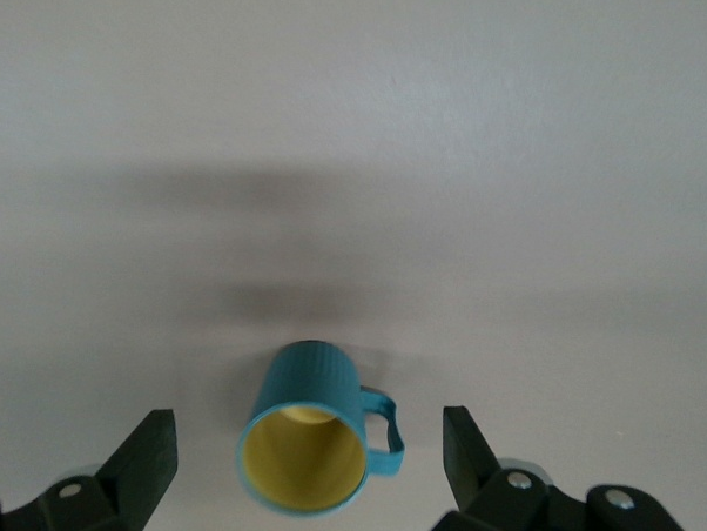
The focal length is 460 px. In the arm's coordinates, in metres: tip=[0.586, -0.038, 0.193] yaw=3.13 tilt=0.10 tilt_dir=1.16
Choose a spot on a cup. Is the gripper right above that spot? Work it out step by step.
Cup: at (307, 459)
Going straight down, the gripper lands at: (333, 276)
Gap right in the picture ≈ -0.019 m
Gap up in the picture ≈ -0.130 m
Picture right, in the arm's axes = (cos(yaw), sin(yaw)) = (cos(3.13), sin(3.13)) = (-1.000, 0.012)
Picture up, in the arm's axes = (-sin(yaw), cos(yaw)) = (-0.012, -1.000)
Move = gap right * picture right + gap up * picture up = -0.019 * (-1.000, 0.012) + (-0.130) * (-0.012, -1.000) = (0.021, 0.130) m
Goal = tip + move = (0.586, -0.038) + (0.021, 0.130) = (0.607, 0.092) m
Distance to move = sqrt(0.021^2 + 0.130^2) = 0.132 m
Lined up (within 0.02 m)? 0.132 >= 0.02, so no
